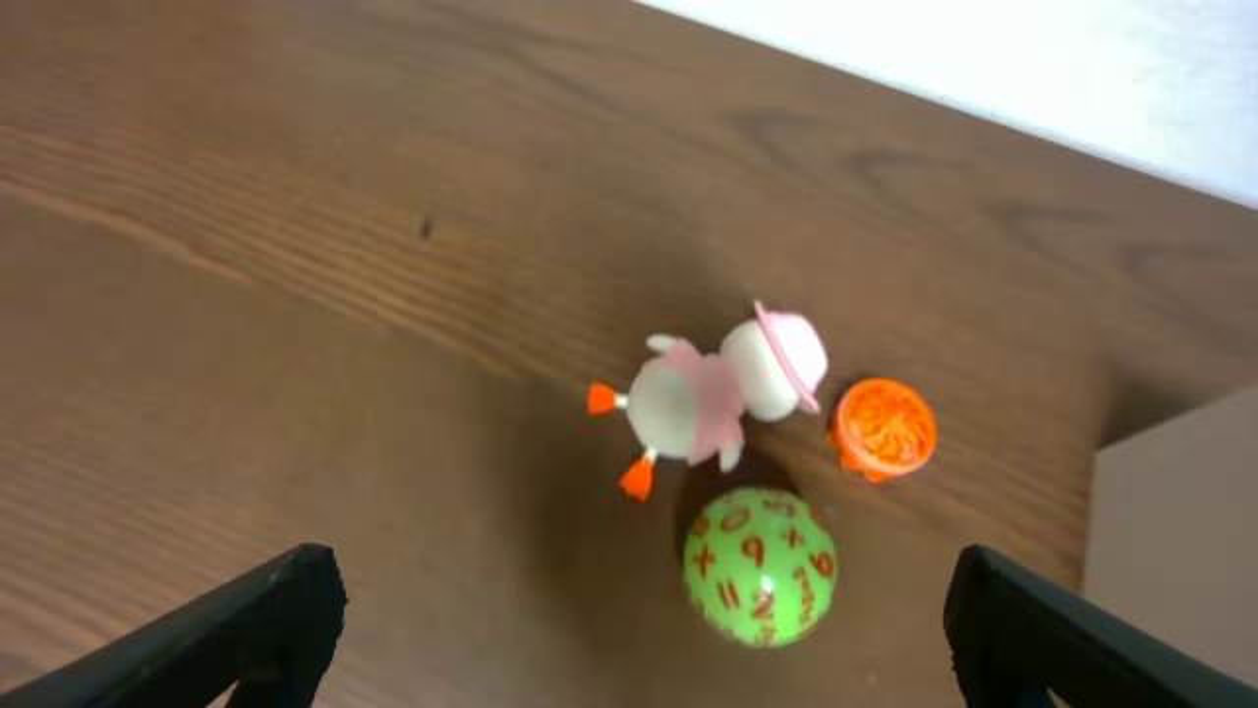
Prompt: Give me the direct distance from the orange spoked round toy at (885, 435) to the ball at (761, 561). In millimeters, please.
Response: 118 millimeters

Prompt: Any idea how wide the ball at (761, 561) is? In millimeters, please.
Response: 62 millimeters

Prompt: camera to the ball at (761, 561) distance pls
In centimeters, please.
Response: 25 centimeters

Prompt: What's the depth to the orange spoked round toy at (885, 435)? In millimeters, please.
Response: 330 millimeters

